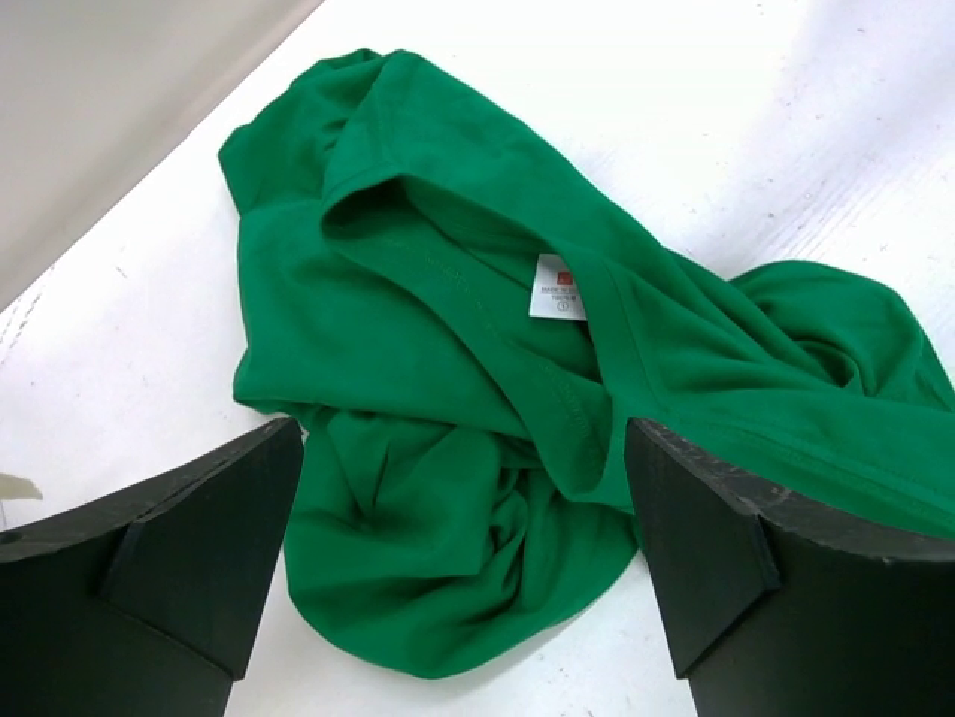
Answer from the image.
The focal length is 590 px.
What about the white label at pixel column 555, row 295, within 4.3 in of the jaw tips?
No.

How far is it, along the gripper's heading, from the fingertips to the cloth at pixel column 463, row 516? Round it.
1 in.

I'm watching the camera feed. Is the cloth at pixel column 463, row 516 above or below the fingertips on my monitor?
Below.

